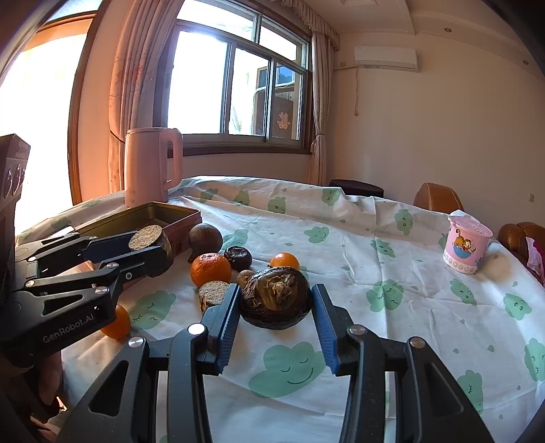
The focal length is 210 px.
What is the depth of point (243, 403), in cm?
10.7
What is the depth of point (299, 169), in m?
2.30
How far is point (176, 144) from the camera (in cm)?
46.3
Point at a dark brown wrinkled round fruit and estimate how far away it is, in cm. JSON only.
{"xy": [275, 300], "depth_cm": 10.2}
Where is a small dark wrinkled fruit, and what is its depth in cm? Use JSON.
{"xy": [239, 256], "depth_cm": 25.4}
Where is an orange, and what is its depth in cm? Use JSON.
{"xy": [211, 266], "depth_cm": 20.9}
